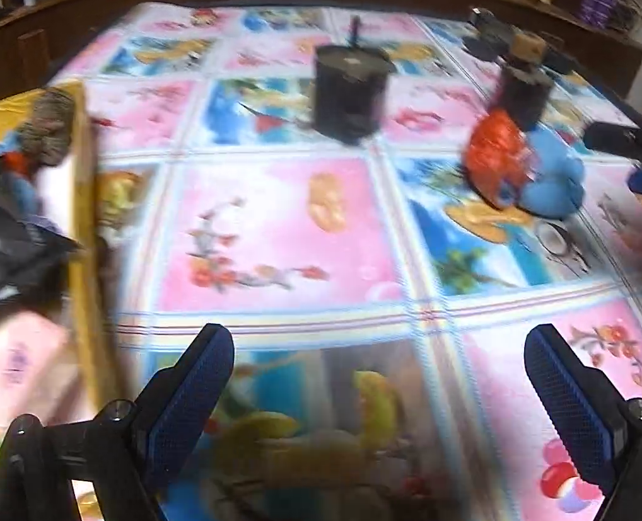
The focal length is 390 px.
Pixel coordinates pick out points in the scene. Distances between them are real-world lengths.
Based on this photo, what's the distance between the spot at (x=63, y=143) and the spot at (x=536, y=11)? -> Roughly 1565 mm
Which sits in front relative to the camera, the spot at (x=618, y=176) or the spot at (x=63, y=143)? -> The spot at (x=63, y=143)
What distance separates the spot at (x=492, y=239) from the camera? -> Roughly 232 mm
Find the depth of the spot at (x=599, y=443). -> Roughly 59 mm
Give me the direct distance from the spot at (x=429, y=480) to the spot at (x=618, y=176). -> Roughly 342 mm
How far is the spot at (x=429, y=480) from me, looking through this camera? -> Roughly 139 mm
is the spot at (x=536, y=11) more distant from the lens than the spot at (x=580, y=188)
(yes/no) -> Yes
What's the straight distance from the spot at (x=580, y=188) over to the spot at (x=599, y=443)? -> Roughly 231 mm
